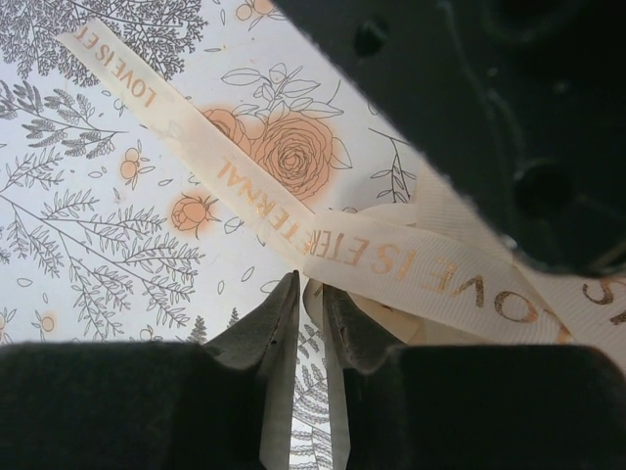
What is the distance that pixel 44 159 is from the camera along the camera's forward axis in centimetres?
21.8

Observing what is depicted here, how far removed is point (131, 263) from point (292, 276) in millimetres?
102

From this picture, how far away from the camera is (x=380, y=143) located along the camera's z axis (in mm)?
163

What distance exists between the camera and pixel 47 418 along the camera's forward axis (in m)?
0.031

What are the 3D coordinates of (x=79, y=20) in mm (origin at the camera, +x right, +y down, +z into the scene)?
(-133, -121, 216)

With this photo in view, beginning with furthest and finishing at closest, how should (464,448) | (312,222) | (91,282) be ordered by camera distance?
1. (91,282)
2. (312,222)
3. (464,448)

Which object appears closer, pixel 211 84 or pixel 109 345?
pixel 109 345

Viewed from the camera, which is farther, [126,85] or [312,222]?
[126,85]

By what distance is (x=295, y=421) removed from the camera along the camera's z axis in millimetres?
167

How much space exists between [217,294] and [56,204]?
4.48 inches

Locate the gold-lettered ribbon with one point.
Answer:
(421, 274)

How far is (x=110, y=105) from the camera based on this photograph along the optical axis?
0.206 metres

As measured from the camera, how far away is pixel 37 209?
218 millimetres

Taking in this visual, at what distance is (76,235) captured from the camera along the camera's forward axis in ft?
0.683

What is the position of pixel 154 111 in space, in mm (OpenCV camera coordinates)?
(-83, -63, 197)

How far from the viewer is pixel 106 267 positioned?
0.660 feet

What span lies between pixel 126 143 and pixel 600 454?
22.0 centimetres

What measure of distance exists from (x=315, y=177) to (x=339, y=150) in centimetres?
1.6
